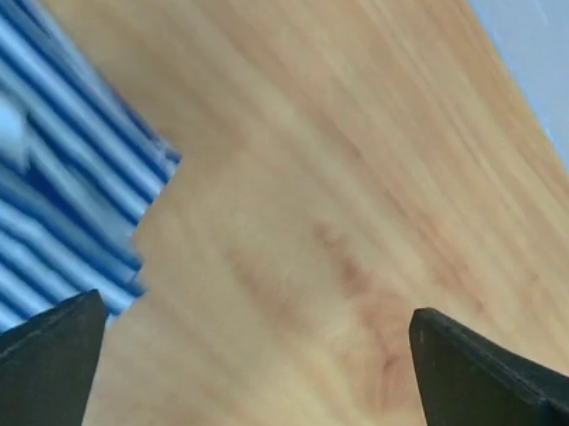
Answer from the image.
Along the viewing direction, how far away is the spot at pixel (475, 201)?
11.6 inches
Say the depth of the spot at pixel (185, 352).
9.1 inches
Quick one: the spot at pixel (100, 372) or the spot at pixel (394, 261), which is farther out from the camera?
the spot at pixel (394, 261)
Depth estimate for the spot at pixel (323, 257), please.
10.1 inches
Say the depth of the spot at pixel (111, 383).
8.5 inches
